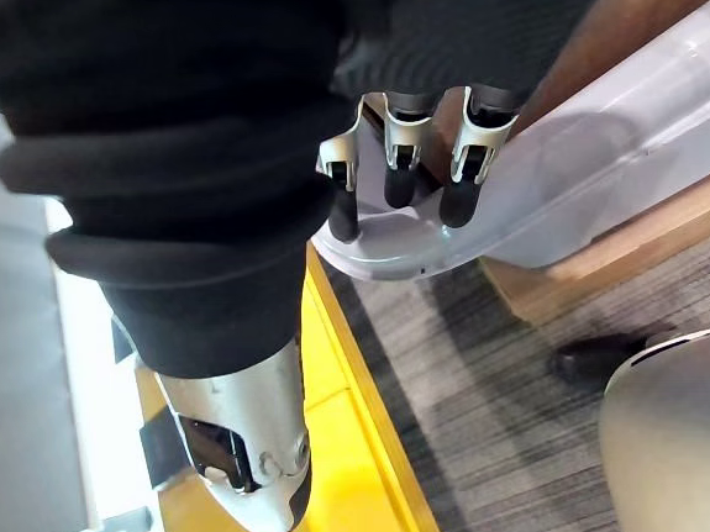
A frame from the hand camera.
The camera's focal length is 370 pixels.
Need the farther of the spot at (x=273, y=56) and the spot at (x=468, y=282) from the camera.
The spot at (x=468, y=282) is deeper.
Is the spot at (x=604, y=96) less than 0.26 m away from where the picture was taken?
Yes.
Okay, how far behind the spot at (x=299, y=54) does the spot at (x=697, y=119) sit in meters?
by 0.081 m
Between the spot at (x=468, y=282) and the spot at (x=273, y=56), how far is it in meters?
Looks like 0.628 m.
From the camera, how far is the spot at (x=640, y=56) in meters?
0.142 m.
